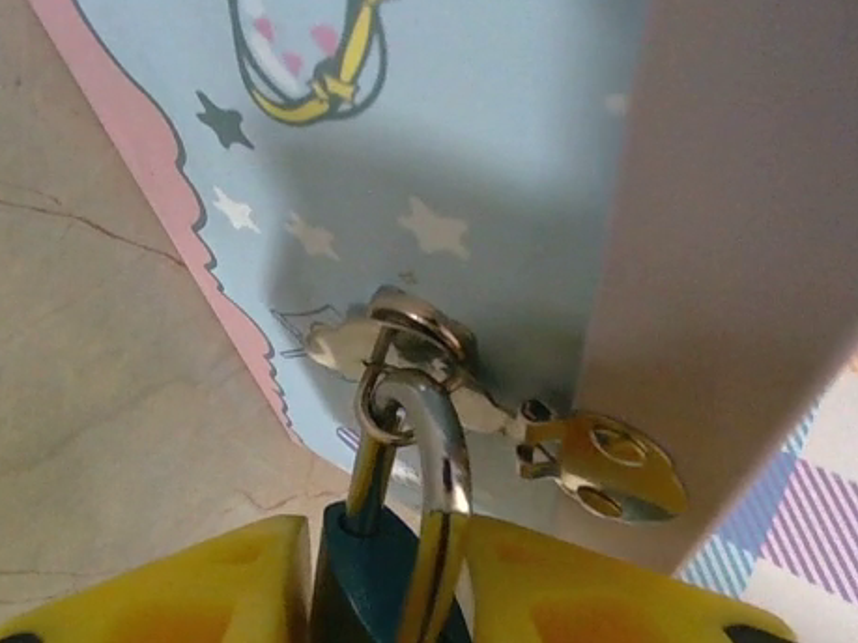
### Dragging the brass hasp plate at pixel column 608, row 466 to the left in the image: toward the centre or away from the centre?
toward the centre

### If air were blown at the brass hasp plate at pixel column 608, row 466 from the outside inward toward the photo's middle, which way would the brass hasp plate at pixel column 608, row 466 be pushed, left or right?
left

